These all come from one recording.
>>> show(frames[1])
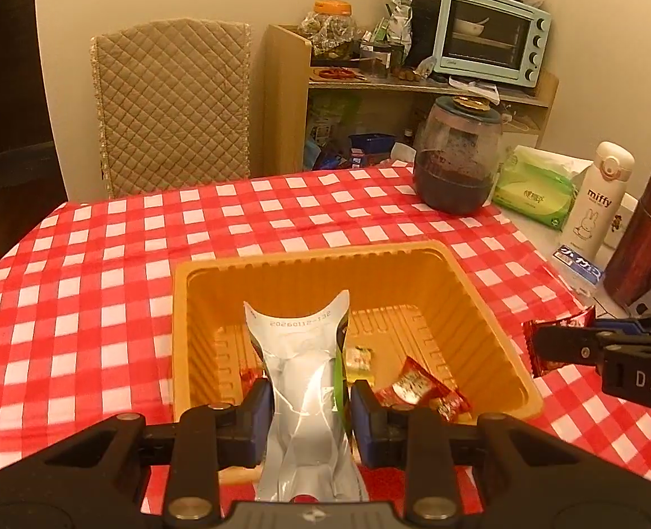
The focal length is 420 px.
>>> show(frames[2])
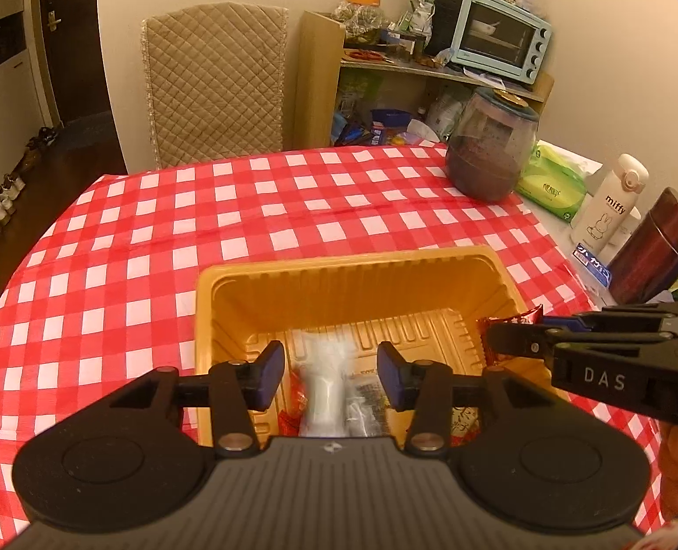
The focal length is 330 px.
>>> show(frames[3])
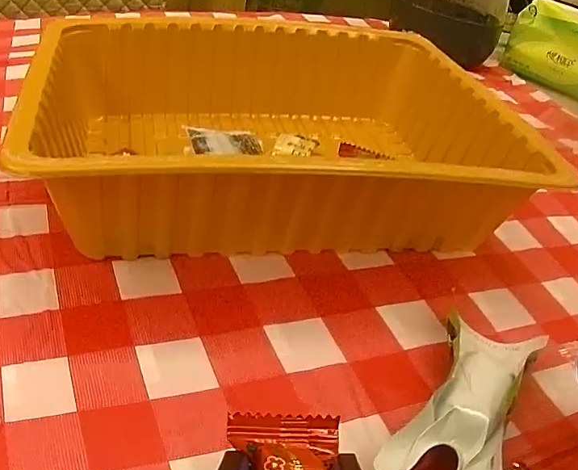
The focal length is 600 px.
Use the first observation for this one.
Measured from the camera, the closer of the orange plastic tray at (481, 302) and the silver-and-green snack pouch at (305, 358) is the silver-and-green snack pouch.
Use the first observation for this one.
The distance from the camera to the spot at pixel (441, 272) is 0.413 m.
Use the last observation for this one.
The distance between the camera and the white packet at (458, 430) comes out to 0.191 m.
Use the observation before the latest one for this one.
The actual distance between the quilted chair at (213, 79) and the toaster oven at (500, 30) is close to 1.001 m.
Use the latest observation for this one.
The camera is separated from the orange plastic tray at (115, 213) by 0.248 m.
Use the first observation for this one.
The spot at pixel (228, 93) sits 1.060 m from the camera.
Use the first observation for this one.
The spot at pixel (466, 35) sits 1.099 m from the camera.
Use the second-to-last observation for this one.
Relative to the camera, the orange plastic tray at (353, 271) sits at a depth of 0.266 m.
